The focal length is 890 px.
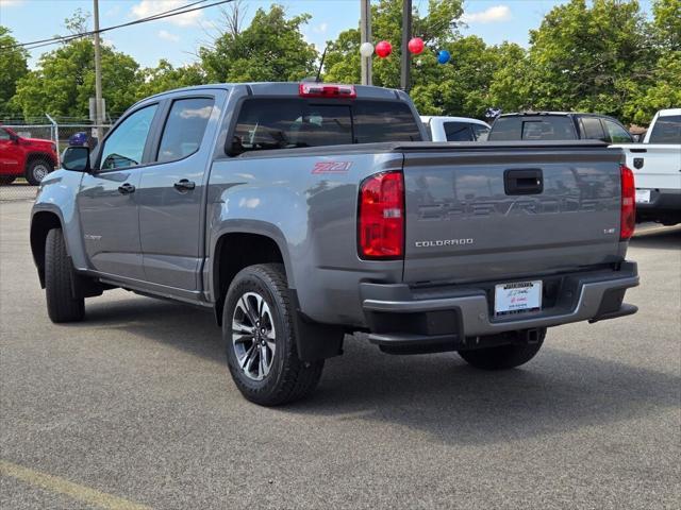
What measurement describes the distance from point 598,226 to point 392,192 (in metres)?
1.40

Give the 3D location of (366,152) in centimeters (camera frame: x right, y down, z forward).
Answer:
(13, -50, 431)

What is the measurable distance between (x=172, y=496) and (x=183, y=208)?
2.35 meters

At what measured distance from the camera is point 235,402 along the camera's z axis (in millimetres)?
5172

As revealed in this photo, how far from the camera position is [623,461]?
4176 millimetres

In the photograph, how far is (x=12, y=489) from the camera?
3.81 metres

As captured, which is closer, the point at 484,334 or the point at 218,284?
the point at 484,334

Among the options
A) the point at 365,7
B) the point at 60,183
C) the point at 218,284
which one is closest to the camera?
the point at 218,284

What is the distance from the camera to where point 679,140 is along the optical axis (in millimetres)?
14055

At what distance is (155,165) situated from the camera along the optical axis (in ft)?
19.9

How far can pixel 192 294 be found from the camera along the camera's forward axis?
570 centimetres

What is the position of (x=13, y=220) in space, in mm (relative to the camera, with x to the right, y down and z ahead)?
(-6485, -685, 17547)

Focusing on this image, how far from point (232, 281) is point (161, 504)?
77.5 inches

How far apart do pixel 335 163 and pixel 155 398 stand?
185 centimetres

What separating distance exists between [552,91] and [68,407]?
30.6 meters

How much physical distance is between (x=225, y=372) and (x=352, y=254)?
1926 mm

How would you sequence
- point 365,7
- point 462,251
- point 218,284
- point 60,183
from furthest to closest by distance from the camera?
point 365,7 → point 60,183 → point 218,284 → point 462,251

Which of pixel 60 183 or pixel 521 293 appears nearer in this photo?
pixel 521 293

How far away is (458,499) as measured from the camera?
370 centimetres

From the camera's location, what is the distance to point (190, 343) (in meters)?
6.78

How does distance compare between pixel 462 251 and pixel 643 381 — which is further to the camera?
pixel 643 381

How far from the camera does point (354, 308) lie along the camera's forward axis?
4.41 m

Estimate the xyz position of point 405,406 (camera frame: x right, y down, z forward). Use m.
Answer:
(0.38, 0.87, 5.10)
